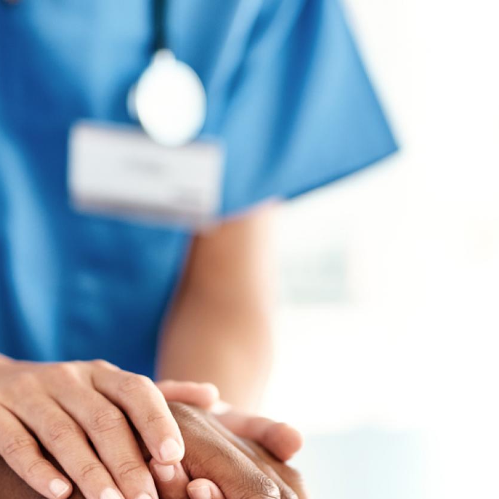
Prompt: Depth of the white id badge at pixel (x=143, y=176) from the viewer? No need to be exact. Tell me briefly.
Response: About 27 inches.

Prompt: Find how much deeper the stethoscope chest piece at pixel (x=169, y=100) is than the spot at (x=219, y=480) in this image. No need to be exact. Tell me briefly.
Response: Around 9 inches, I think.

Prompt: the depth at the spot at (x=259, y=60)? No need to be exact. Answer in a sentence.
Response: That's 29 inches.

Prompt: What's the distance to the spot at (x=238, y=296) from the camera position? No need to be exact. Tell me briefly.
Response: 29 inches or so.

